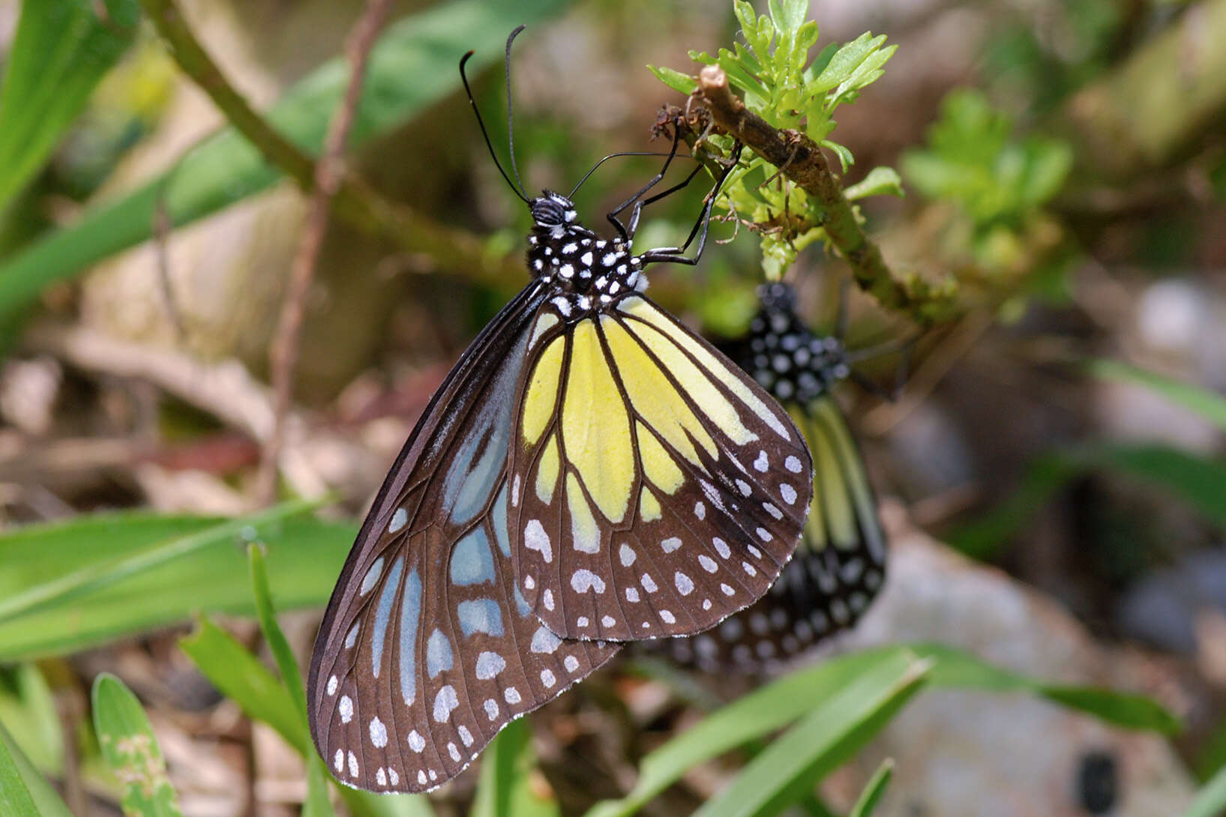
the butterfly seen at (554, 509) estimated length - 0.057 m.
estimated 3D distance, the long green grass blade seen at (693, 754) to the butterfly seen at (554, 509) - 0.031 m.
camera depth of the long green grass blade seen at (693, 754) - 0.146 m.
